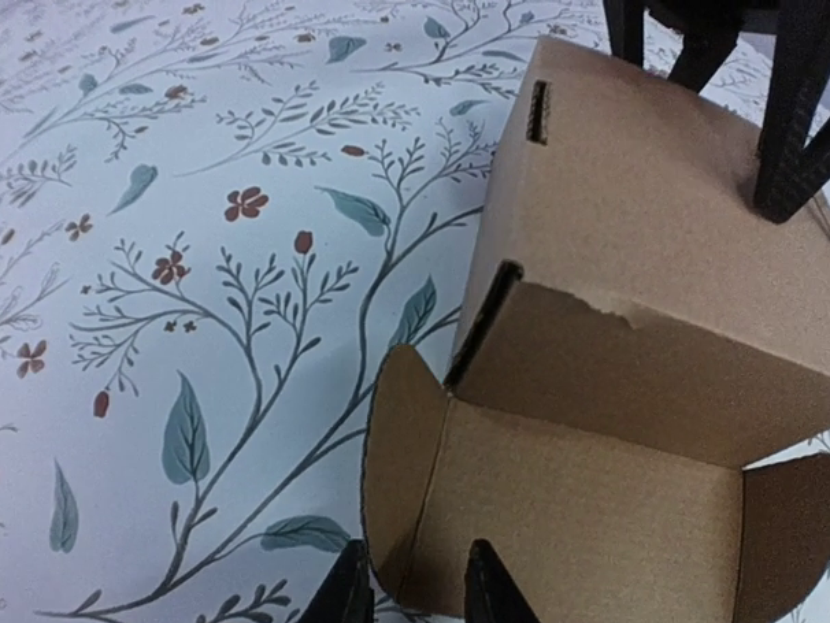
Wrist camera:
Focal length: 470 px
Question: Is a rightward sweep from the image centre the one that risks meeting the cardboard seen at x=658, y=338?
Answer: Yes

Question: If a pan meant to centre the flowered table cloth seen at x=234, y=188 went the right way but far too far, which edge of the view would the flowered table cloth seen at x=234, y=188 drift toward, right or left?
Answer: Right

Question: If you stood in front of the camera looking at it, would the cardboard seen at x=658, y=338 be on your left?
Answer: Yes

